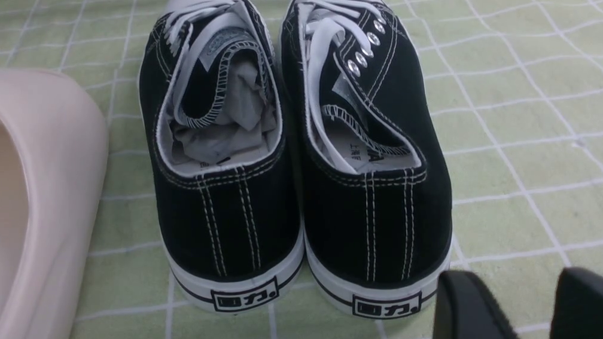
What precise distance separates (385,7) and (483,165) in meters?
0.110

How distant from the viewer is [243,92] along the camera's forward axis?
0.269 metres

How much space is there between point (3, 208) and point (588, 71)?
15.45 inches

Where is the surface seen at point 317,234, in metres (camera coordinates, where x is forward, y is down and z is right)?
(0.239, 0.029, 0.007)

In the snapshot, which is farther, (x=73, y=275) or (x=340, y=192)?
(x=73, y=275)

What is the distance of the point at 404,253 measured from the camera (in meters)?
0.223

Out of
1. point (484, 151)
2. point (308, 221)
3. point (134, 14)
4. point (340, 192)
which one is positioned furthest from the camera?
point (134, 14)

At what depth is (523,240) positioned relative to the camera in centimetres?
28.3

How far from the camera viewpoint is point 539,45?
416 millimetres

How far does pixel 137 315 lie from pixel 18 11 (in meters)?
0.391

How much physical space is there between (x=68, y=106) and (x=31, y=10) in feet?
0.937

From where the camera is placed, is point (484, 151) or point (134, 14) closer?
point (484, 151)

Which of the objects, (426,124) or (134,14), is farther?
(134,14)

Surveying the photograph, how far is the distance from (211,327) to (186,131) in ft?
0.311

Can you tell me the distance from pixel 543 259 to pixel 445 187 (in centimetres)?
8.9

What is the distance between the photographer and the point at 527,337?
0.244 metres

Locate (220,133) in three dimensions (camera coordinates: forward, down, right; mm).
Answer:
(266, -18, -40)

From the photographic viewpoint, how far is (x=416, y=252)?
0.731 feet

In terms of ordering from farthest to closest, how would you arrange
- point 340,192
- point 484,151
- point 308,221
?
1. point 484,151
2. point 308,221
3. point 340,192

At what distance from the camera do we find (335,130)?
0.244 meters

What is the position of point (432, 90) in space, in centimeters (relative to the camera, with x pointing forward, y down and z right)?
(38.4, -5.5, 9.2)

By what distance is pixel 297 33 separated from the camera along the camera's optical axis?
10.95 inches

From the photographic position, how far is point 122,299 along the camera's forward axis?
0.272 m
